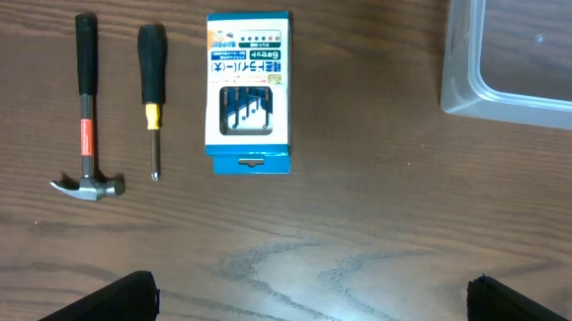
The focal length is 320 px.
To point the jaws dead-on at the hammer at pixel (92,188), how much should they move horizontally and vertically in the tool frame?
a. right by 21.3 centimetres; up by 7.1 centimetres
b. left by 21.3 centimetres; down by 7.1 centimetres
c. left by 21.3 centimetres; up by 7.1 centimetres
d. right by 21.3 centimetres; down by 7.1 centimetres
b
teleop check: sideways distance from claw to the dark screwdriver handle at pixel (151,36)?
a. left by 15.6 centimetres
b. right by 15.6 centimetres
a
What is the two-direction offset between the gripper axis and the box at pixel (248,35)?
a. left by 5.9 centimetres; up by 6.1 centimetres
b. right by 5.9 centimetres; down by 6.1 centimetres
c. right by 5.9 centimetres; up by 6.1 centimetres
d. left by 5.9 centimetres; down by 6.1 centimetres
a
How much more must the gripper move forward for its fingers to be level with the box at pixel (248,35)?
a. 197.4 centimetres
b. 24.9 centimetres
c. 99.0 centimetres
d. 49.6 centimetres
b
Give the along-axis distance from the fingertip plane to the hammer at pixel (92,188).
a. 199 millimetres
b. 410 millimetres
a
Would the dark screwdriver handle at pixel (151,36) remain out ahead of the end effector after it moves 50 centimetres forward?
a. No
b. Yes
a
